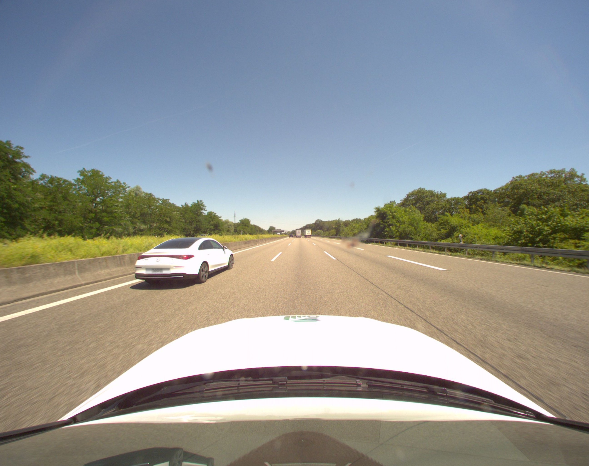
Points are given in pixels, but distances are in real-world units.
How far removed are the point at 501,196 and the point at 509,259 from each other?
47.2 m

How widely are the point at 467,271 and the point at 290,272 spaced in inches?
266

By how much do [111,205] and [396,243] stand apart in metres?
42.9

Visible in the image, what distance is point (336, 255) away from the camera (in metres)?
15.2

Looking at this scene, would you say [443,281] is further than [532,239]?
No

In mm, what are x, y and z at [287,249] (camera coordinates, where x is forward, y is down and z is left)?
(21936, 1759, 1157)

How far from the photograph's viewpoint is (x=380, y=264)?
10455 millimetres

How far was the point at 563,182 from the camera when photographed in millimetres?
37021

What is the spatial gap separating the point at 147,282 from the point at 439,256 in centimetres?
1535

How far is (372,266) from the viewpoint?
33.2 feet

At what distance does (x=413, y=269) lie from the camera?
8937 millimetres

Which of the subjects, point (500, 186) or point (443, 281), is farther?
point (500, 186)

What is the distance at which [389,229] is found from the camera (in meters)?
31.6

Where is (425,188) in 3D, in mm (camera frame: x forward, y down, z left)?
(71782, -13880, -41382)

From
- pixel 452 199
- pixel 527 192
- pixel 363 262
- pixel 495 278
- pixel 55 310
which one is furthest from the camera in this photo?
pixel 452 199

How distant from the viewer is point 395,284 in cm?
650

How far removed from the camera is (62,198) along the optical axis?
28.2 meters

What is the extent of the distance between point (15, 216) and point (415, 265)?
38485 millimetres

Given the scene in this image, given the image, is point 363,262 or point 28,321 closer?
point 28,321

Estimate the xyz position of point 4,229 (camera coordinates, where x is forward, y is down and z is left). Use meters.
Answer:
(22.80, -0.24, 30.46)

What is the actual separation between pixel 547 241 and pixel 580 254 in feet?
22.9

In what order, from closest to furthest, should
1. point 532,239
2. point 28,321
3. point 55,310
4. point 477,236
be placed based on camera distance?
point 28,321
point 55,310
point 532,239
point 477,236

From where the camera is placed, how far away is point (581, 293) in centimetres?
532
